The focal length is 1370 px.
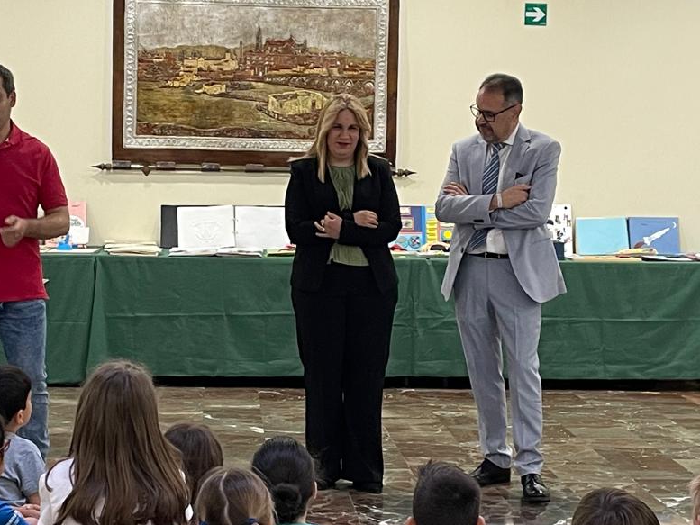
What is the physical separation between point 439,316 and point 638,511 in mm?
5307

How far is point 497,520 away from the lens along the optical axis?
16.7 feet

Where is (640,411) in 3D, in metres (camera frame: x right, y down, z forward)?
(1.59, 0.82, 7.54)

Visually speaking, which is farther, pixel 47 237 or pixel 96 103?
pixel 96 103

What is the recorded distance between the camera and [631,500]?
2.73m

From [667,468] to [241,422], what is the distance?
83.3 inches

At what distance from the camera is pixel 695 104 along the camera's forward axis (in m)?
8.87

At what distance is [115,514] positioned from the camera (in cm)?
294

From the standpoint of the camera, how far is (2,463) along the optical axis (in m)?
3.76

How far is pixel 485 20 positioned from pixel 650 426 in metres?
2.95

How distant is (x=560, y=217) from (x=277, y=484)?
5802 millimetres

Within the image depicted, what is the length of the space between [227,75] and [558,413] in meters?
2.98

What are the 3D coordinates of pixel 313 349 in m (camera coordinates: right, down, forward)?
(-0.14, 0.34, 5.37)

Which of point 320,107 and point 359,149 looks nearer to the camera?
point 359,149

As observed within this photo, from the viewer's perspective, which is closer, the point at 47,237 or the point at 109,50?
the point at 47,237

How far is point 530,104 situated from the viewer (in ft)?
28.8

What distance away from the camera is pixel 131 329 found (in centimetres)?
788

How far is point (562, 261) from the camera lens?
26.2 ft

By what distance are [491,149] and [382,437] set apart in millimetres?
1485

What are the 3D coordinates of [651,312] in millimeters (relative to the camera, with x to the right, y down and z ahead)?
(1780, 297, 8146)

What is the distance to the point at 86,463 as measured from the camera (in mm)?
3031
